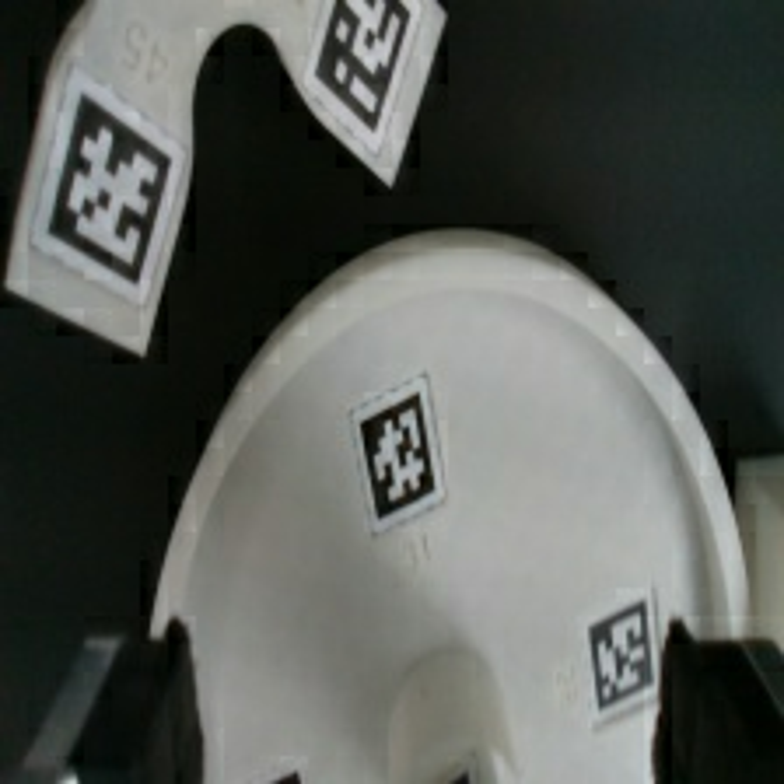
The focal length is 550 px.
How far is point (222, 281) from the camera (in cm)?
16.7
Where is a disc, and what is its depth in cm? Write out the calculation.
Location: (421, 386)
Edge pixels: (183, 507), (729, 507)
Apparent size = 729 - 183 = 546 px
Physical size ≈ 16.5 cm
Depth = focal length · physical size / apparent size = 550 · 16.5 / 546 = 16.6 cm
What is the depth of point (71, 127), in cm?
11.9
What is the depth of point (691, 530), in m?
0.184
